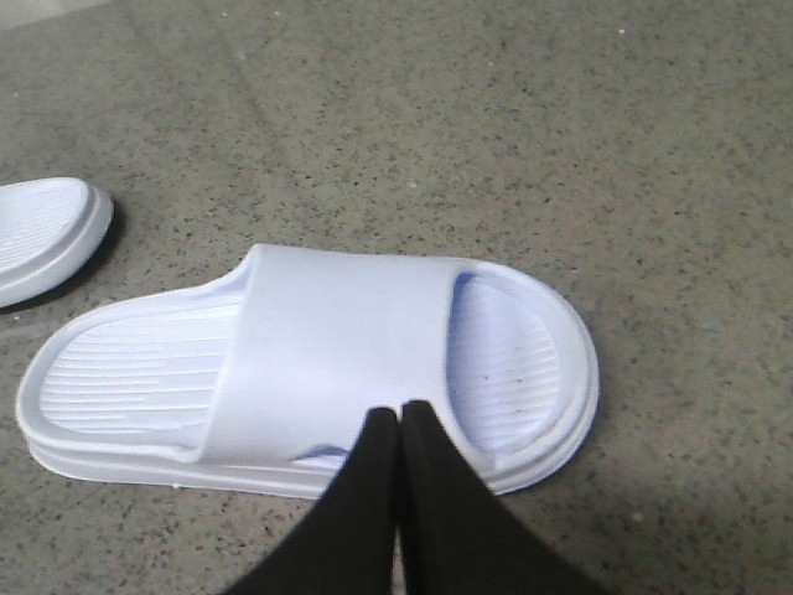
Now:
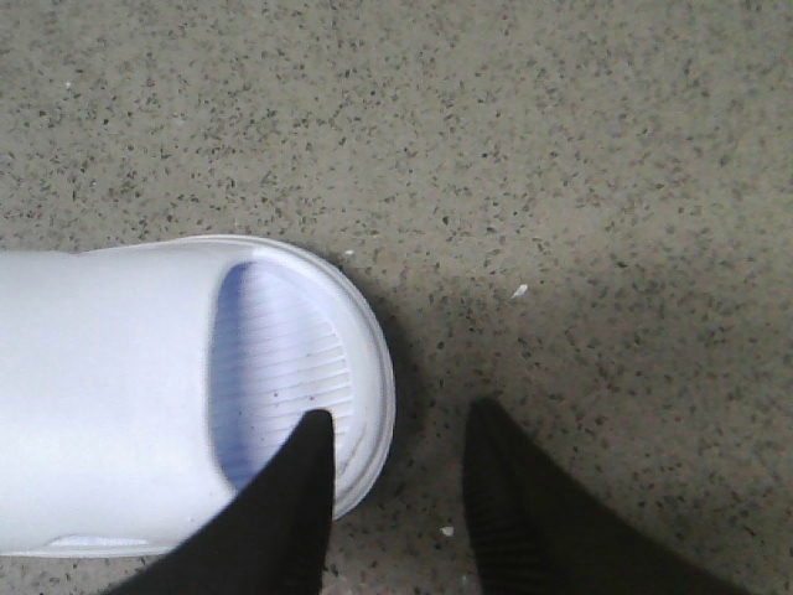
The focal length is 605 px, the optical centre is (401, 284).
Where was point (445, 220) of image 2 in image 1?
[639, 261]
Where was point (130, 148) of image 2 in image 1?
[373, 202]
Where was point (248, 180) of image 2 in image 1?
[465, 226]
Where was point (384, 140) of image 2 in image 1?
[584, 200]
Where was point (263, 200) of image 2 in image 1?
[477, 241]
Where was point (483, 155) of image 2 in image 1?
[676, 213]
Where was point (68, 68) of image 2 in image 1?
[330, 148]
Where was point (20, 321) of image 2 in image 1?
[312, 284]
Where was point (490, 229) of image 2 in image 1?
[682, 270]
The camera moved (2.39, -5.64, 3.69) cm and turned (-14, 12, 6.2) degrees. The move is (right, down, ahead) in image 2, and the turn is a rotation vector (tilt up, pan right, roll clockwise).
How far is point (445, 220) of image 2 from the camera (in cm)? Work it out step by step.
Match in image 1: (639, 261)
Lens distortion: small
With the camera's turn undone = (639, 261) rotated by (14, -12, -6.2) degrees = (497, 95)
Parallax in y = 95 − 220 = -125 px
Pixels from centre = 95 − 284 = -189 px
Depth = (focal length × move down − pixels from centre × move ahead) ÷ parallax = (605 × (-5.64) − (-189) × 3.69) ÷ (-125) = (-3412.2 − (-697.41)) ÷ (-125) = -2714.79 ÷ (-125) = 21.7 cm
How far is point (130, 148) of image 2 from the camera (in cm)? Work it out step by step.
Match in image 1: (373, 202)
Lens distortion: small
With the camera's turn undone = (373, 202) rotated by (14, -12, -6.2) degrees = (218, 48)
Parallax in y = 48 − 148 = -100 px
Pixels from centre = 48 − 284 = -236 px
Depth = (focal length × move down − pixels from centre × move ahead) ÷ parallax = (605 × (-5.64) − (-236) × 3.69) ÷ (-100) = (-3412.2 − (-870.84)) ÷ (-100) = -2541.36 ÷ (-100) = 25.4 cm
